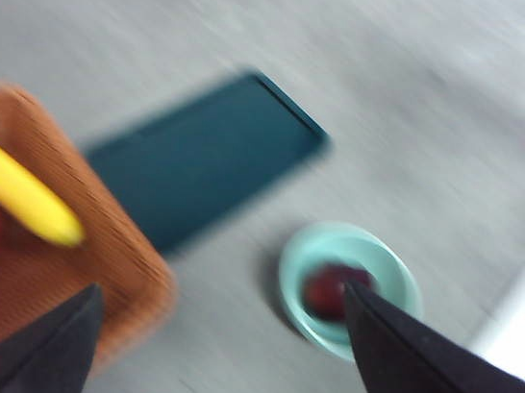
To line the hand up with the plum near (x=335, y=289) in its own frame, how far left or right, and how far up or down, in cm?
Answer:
Right by 9.6cm; down by 14.5cm
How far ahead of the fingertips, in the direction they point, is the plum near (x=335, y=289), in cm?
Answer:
~22.3cm
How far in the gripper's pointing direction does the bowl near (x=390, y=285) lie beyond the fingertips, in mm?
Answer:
~251mm
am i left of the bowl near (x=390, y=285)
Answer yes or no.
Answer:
Yes
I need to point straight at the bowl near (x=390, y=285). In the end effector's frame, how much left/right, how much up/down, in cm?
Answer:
Right by 15.6cm; down by 15.9cm
